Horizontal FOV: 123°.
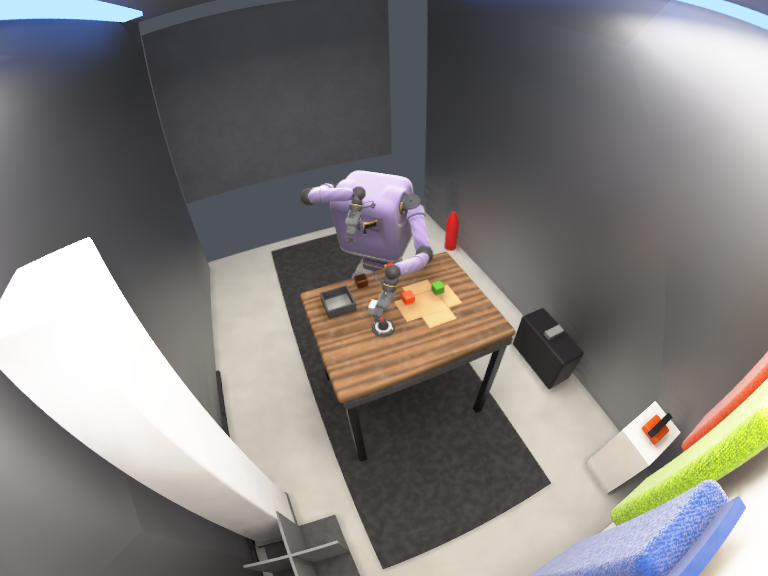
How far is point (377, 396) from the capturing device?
148.4 cm

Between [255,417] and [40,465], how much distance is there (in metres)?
1.795

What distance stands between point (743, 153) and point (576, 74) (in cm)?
102.8

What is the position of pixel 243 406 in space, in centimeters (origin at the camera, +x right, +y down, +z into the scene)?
(-97.1, 81.9, 225.3)

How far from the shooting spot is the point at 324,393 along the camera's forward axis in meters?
2.326

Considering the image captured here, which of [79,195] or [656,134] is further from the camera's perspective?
[656,134]

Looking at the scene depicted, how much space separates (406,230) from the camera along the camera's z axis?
6.909 feet

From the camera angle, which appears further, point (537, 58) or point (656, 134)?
point (537, 58)

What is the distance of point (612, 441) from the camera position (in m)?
1.581

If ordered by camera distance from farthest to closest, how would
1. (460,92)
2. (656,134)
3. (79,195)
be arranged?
(460,92), (656,134), (79,195)

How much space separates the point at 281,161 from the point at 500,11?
368.3 centimetres

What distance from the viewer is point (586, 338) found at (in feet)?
7.049

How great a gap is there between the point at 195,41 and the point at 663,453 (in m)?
5.925

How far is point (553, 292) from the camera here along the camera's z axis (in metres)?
2.373

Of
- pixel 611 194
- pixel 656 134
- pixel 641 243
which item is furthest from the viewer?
pixel 611 194

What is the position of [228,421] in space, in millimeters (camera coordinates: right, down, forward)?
(-1056, 907, 2161)

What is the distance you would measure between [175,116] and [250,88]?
1.048 metres

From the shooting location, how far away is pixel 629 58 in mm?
1204

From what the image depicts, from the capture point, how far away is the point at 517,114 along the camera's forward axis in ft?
7.008

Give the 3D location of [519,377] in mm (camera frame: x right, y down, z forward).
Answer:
(964, 637, 2370)

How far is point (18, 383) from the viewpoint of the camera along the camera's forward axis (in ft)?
1.375

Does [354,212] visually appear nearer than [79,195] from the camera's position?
No

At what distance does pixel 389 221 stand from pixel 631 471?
194.8 centimetres
